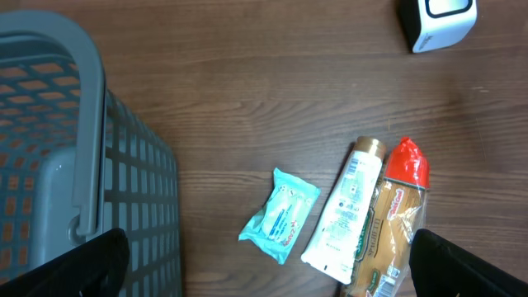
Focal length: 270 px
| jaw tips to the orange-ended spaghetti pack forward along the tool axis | 23.0 centimetres |
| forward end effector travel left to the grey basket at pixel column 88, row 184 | 7.1 centimetres |
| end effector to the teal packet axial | 23.5 centimetres |
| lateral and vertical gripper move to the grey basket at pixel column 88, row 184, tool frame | Left 11.2 centimetres; down 2.3 centimetres |
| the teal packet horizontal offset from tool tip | Right 1.1 centimetres |
